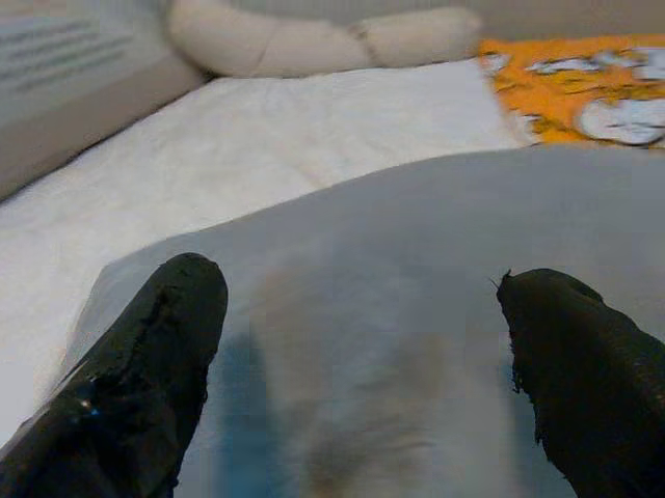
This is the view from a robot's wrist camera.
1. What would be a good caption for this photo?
A gripper's black fingers hover above a grey surface beside soft fabrics.
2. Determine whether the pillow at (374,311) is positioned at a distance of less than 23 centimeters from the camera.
yep
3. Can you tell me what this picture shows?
Two dark gripper fingers reach over a smooth grey surface, with white fabric, a beige padded roll and an orange patterned cloth behind it.
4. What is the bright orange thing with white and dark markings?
It looks like a piece of patterned fabric.
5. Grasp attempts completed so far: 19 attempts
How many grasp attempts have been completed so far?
So far, 19 attempts have been completed.
